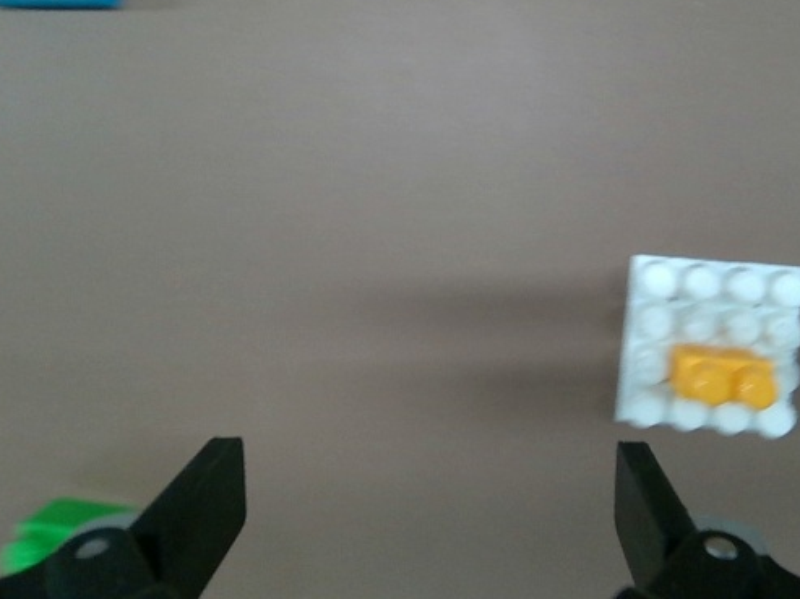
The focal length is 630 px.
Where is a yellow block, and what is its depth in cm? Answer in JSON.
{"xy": [714, 375], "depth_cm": 42.9}
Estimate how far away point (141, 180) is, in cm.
48.0
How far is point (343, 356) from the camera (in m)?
0.487
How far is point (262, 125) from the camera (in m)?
0.474
